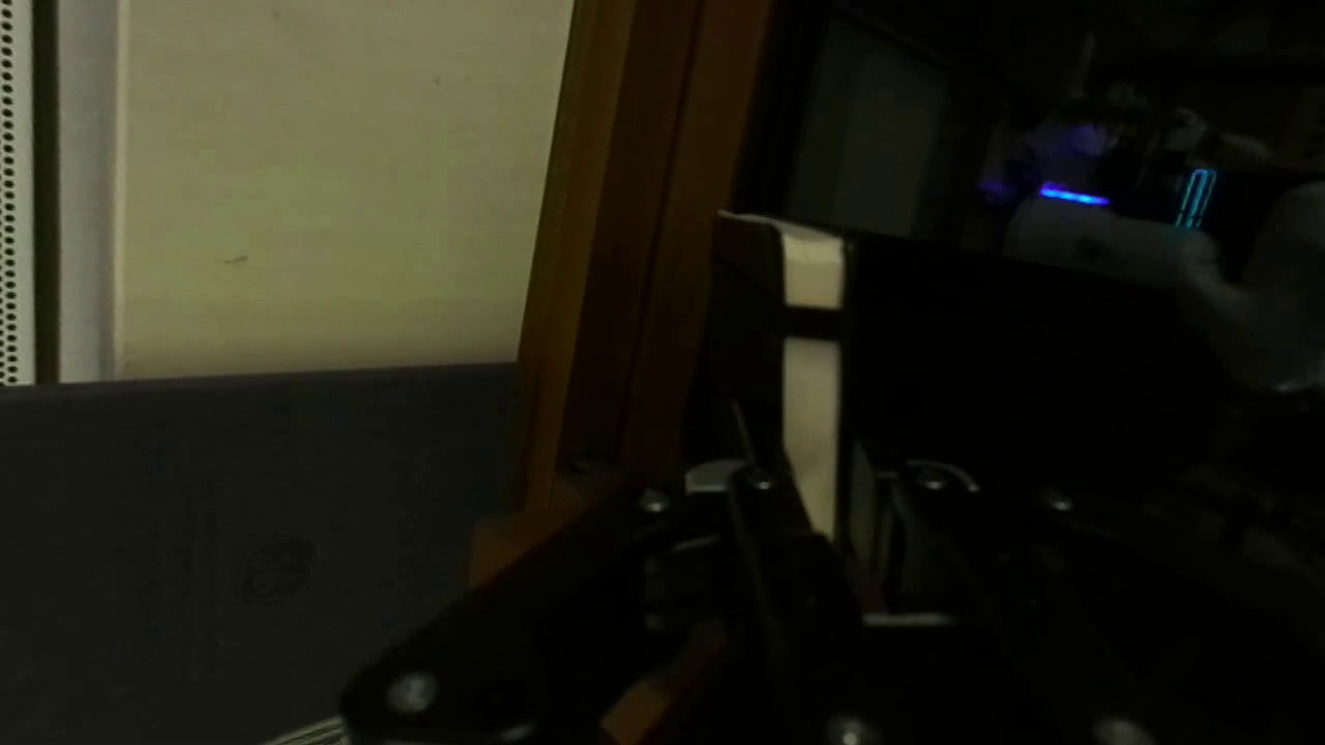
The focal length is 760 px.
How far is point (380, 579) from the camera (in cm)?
29.9
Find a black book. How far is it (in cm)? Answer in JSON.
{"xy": [812, 415], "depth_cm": 14.8}
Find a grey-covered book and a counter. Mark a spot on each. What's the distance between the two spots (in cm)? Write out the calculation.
Grey-covered book: at (269, 485), depth ≈ 25.9 cm
Counter: at (343, 186), depth ≈ 25.4 cm
Gap in the image plane ≈ 10.5 cm
Depth gap = 25.9 − 25.4 = 0.5 cm
Distance = √(gap in the image plane² + depth gap²) = √(10.5² + 0.5²) = 10.5 cm
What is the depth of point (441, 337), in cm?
29.6
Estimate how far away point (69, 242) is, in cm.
21.8
